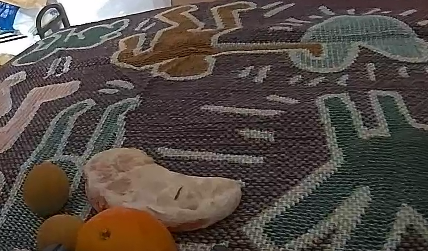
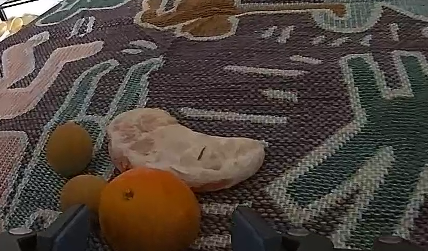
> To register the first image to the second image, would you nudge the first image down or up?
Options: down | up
up
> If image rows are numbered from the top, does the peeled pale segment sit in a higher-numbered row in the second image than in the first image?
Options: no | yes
no
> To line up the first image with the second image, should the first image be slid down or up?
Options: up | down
up
